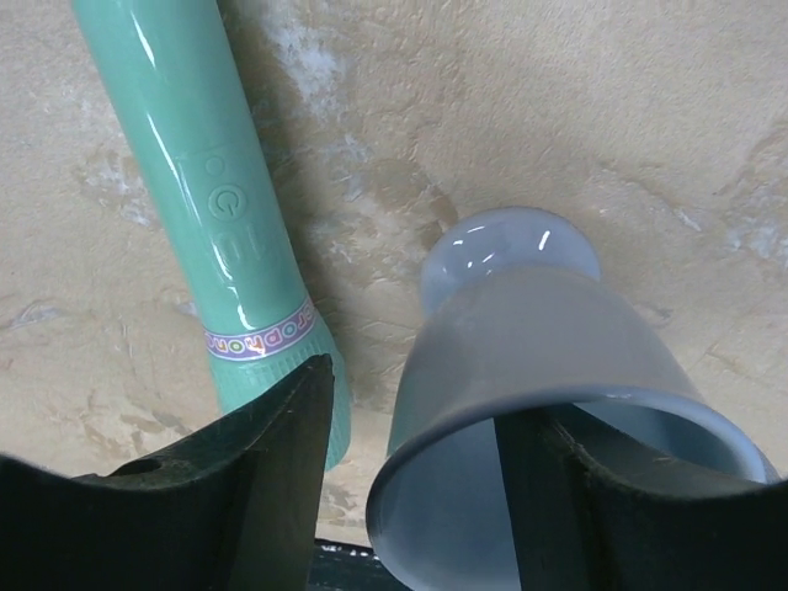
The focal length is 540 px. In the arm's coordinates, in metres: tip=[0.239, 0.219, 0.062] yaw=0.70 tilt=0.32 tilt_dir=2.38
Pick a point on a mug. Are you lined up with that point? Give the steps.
Mug: at (537, 333)
Going straight down, the gripper lands at: (416, 299)
Gap right in the picture ≈ 0.031 m
Gap up in the picture ≈ 0.027 m, after correcting for the viewing angle (in raw pixels, the point is below the landing spot)
Picture right, in the arm's axes = (cos(yaw), sin(yaw)) = (cos(0.70), sin(0.70)) = (0.765, 0.644)
Picture up, in the arm's axes = (-sin(yaw), cos(yaw)) = (-0.644, 0.765)
Move = gap right × picture right + gap up × picture up = 0.031 × (0.765, 0.644) + 0.027 × (-0.644, 0.765) = (0.006, 0.041) m
Goal = tip + move = (0.239, 0.219) + (0.006, 0.041) = (0.245, 0.260) m
Distance to move = √(0.006² + 0.041²) = 0.041 m
Lined up (within 0.02 m)? 0.041 ≥ 0.02, so no
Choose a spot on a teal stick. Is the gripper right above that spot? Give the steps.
Teal stick: at (211, 209)
Going straight down, the gripper lands at: (416, 299)
Gap right in the picture ≈ -0.054 m
Gap up in the picture ≈ 0.048 m
Picture right, in the arm's axes = (cos(yaw), sin(yaw)) = (cos(0.70), sin(0.70)) = (0.765, 0.644)
Picture up, in the arm's axes = (-sin(yaw), cos(yaw)) = (-0.644, 0.765)
Move = gap right × picture right + gap up × picture up = -0.054 × (0.765, 0.644) + 0.048 × (-0.644, 0.765) = (-0.072, 0.002) m
Goal = tip + move = (0.239, 0.219) + (-0.072, 0.002) = (0.167, 0.221) m
Distance to move = √((-0.072)² + 0.002²) = 0.072 m
Lined up (within 0.02 m)? 0.072 ≥ 0.02, so no
